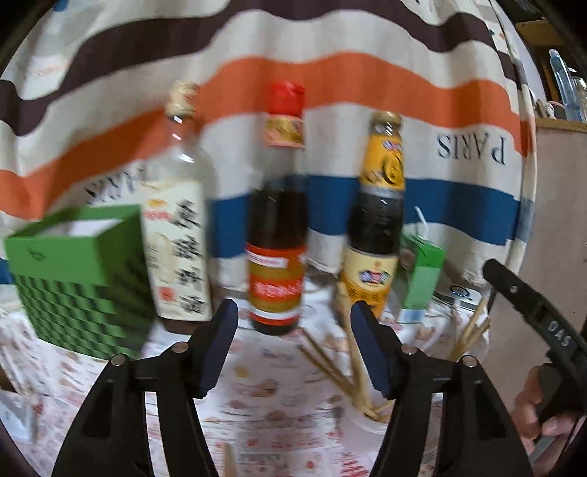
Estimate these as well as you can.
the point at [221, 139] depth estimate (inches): 8
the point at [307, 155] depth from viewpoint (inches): 9
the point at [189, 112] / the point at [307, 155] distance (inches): 5
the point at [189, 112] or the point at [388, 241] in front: point at [189, 112]
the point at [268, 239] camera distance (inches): 8
